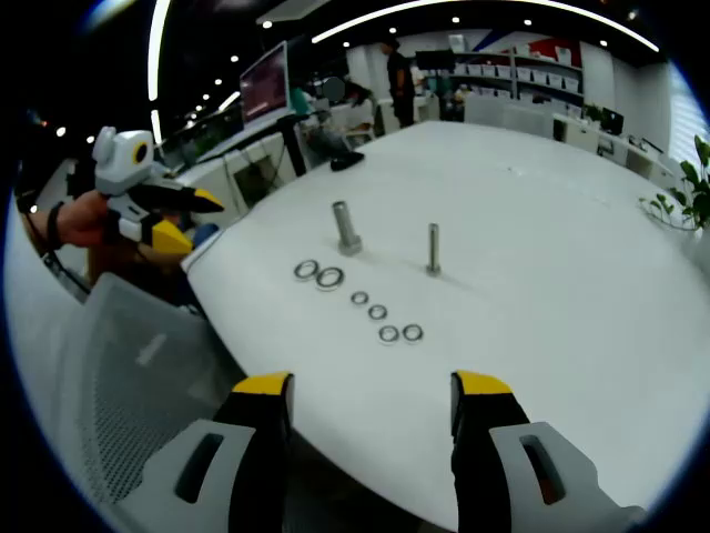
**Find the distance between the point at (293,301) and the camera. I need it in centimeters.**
around 25.6 cm

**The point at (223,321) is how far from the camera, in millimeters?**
around 254 mm

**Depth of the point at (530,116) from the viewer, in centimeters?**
around 68.6 cm

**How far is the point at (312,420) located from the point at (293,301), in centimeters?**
around 13.4 cm

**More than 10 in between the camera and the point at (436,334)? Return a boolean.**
false

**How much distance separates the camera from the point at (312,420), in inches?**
around 6.4 in

